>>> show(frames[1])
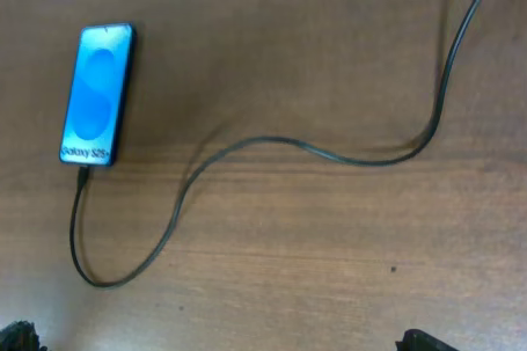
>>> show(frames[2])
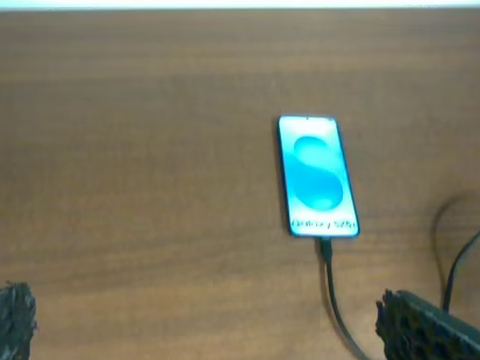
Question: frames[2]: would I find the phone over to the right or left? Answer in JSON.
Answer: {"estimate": "right"}

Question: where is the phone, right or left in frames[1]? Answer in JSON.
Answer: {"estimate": "left"}

